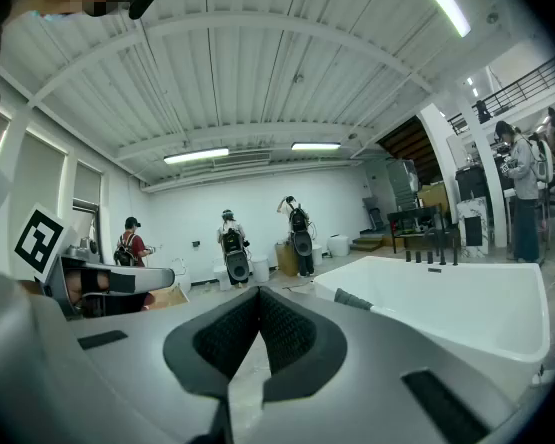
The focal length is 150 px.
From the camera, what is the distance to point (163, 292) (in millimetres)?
1138

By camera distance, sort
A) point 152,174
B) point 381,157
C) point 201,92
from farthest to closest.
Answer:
point 381,157 → point 152,174 → point 201,92

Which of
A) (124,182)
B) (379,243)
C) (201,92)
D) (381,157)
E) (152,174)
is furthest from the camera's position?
(381,157)

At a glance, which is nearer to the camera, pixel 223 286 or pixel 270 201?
pixel 223 286

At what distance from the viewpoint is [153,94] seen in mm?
1119

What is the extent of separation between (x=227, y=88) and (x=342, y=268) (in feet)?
8.122

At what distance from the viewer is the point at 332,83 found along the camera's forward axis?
1.666 metres

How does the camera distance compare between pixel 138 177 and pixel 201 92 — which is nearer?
pixel 201 92

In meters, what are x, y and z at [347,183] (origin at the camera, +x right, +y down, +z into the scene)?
(2.272, -1.220, 4.618)

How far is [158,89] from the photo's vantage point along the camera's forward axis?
1073mm

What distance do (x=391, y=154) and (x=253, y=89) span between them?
4.049 meters

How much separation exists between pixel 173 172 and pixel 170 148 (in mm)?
1065

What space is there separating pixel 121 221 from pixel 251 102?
3.069 metres

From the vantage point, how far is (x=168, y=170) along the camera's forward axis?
292.9 cm

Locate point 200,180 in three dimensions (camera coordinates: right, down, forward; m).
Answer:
(-1.784, -0.967, 3.172)

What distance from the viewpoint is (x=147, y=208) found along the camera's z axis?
2912mm

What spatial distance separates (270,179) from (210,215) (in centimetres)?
183.5

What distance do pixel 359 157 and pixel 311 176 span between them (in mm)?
1609

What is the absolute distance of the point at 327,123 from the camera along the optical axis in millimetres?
2680

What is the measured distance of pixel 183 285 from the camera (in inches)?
106.02

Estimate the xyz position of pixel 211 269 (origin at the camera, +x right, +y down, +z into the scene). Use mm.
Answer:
(-1582, 1170, 3382)

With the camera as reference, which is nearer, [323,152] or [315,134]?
[315,134]

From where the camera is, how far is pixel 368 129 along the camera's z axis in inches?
118.04
